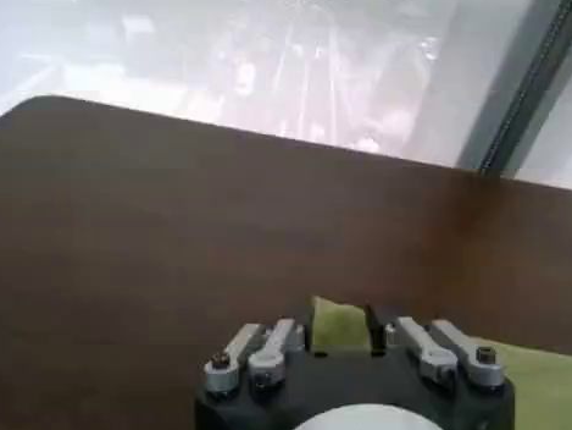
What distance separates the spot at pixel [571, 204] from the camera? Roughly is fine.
~15 inches
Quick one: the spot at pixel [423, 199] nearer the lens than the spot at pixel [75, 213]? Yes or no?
no
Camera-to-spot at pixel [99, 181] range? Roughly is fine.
~13 inches
